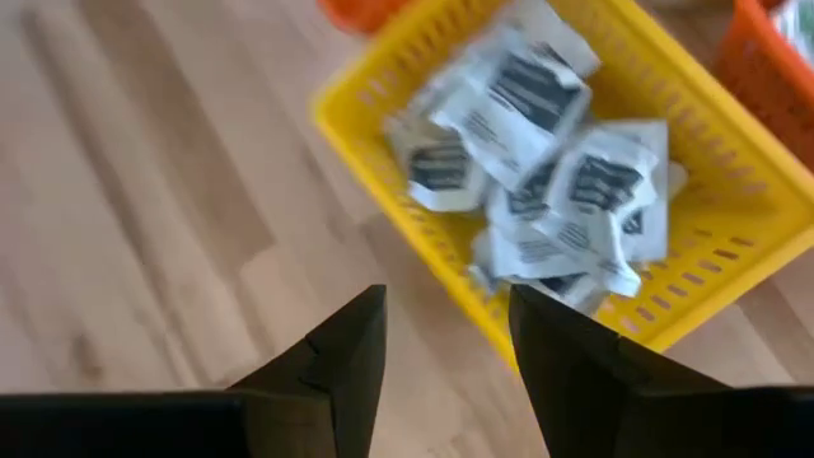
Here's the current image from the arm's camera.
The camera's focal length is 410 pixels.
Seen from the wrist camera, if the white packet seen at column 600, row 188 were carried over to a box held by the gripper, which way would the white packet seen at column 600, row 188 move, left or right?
left
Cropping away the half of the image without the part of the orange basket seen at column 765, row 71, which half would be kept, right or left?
right
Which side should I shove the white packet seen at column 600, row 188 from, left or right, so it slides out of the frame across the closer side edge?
left
